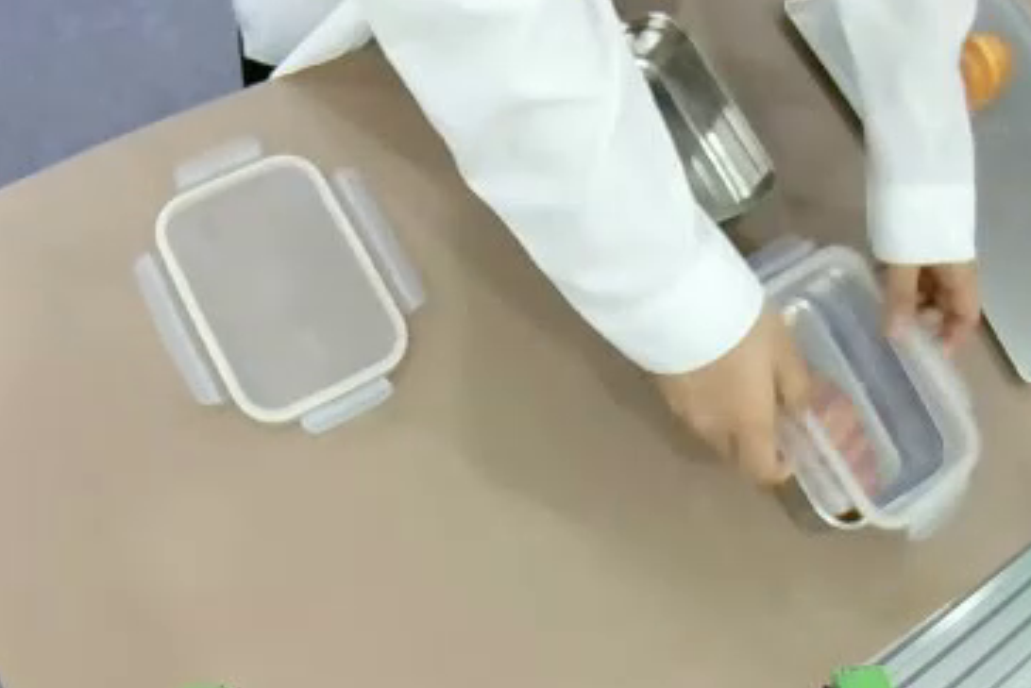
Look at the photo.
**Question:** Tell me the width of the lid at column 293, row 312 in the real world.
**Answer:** Looks like 13.2 centimeters.

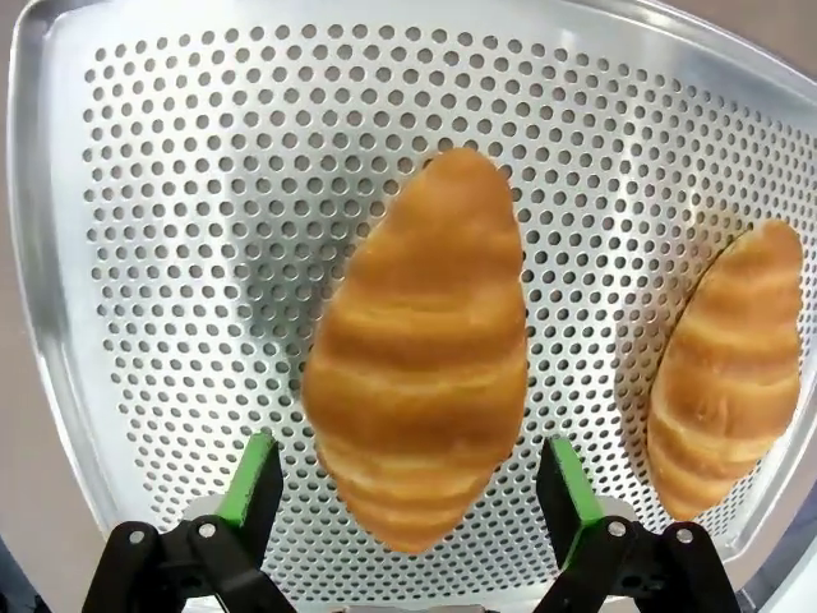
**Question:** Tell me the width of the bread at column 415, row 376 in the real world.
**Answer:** Looks like 6.1 centimeters.

